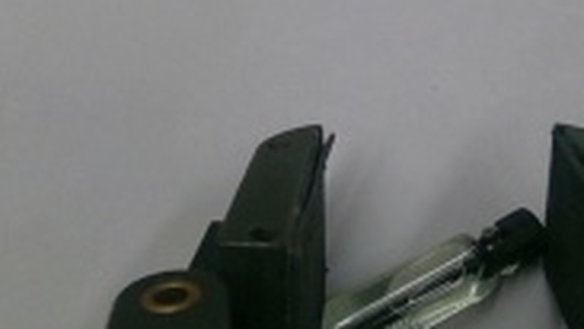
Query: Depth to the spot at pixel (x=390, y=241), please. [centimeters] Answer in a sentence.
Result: The spot at pixel (x=390, y=241) lies at roughly 11.3 cm from the camera.
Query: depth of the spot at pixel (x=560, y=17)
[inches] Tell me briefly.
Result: The spot at pixel (x=560, y=17) sits 5.2 in from the camera.
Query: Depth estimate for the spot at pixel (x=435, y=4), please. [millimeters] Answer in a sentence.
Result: Measured from the camera, the spot at pixel (x=435, y=4) is 136 mm away.
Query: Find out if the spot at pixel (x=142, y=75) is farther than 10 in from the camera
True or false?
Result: False.
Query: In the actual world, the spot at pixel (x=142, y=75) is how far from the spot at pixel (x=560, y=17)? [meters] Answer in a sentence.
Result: The real-world distance between the spot at pixel (x=142, y=75) and the spot at pixel (x=560, y=17) is approximately 0.082 m.
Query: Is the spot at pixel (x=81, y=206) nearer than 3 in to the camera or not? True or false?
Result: False.
